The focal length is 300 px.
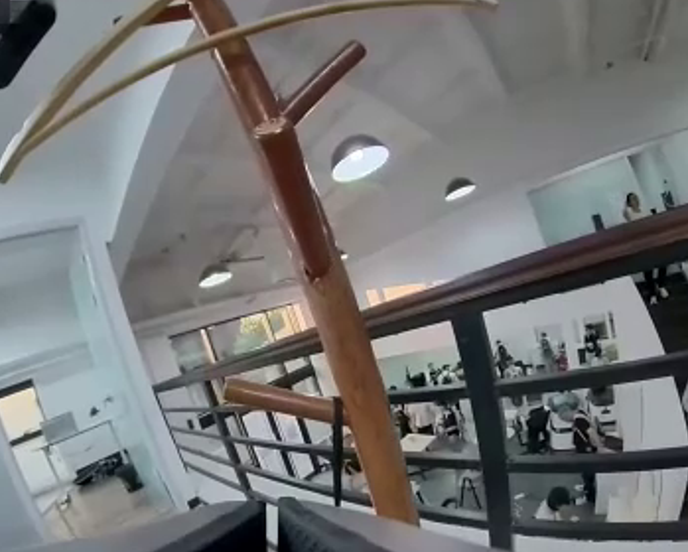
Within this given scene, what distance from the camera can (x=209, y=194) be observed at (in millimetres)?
3909

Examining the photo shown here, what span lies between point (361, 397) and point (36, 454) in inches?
176.02

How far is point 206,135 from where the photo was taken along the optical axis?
9.840ft

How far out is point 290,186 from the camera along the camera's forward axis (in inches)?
5.69

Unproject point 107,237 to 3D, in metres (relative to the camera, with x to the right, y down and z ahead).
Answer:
(-1.775, -0.396, 1.895)

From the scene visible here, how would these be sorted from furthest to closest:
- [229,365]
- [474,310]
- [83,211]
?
[83,211] > [229,365] > [474,310]

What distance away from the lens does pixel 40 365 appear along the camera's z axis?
2.315 meters

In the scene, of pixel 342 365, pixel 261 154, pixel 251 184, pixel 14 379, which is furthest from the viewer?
pixel 251 184

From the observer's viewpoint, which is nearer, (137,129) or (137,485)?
(137,129)

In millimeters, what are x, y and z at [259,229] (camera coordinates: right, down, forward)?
(-1455, -854, 5218)

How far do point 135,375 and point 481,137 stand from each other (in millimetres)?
5790

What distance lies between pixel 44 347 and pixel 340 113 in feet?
16.060

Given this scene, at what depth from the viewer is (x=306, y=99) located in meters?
0.231

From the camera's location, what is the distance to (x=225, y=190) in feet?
13.175

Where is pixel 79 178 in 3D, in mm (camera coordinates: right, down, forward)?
(-1974, -905, 1809)

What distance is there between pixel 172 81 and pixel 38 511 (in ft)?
8.485

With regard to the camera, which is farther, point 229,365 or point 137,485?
point 137,485

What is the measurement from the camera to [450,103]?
4534 mm

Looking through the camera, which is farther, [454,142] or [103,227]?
[454,142]

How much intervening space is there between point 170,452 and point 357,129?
4691 mm

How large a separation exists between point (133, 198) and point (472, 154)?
5169 mm

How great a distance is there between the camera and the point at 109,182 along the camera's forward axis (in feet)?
5.875

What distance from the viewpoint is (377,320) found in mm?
731
